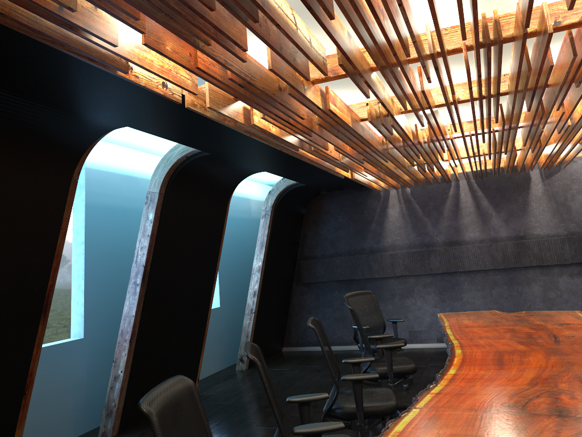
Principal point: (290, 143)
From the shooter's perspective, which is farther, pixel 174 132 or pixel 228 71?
pixel 174 132

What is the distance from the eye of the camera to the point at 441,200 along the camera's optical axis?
372 inches

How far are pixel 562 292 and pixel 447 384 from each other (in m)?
6.25

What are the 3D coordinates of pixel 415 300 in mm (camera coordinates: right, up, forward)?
(2317, -2916, 9298)

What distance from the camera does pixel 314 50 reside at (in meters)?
3.14

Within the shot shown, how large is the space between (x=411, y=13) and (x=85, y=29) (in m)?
1.80

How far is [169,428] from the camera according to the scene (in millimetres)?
2075

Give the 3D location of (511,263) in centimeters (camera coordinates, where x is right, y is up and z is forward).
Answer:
(390, -211, 881)

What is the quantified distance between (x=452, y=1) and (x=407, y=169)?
392 centimetres

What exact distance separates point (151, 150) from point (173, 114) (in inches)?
140

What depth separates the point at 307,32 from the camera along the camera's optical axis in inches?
120

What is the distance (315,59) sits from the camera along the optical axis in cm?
314

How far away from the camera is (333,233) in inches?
398

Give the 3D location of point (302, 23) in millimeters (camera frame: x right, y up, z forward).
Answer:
(66, 721, 2985)

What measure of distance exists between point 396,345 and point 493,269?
4.58 meters

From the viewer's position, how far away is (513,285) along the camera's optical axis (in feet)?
28.7

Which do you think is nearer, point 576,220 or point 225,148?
point 225,148

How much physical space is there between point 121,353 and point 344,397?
281 centimetres

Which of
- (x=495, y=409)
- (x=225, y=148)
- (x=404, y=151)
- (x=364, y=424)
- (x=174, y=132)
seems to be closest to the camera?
(x=495, y=409)

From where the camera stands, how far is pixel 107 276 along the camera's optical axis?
6537 millimetres

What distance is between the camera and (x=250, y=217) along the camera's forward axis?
10785 mm

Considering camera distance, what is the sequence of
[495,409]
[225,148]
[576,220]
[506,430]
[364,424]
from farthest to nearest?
[576,220] → [225,148] → [364,424] → [495,409] → [506,430]

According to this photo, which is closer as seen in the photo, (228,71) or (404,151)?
(228,71)
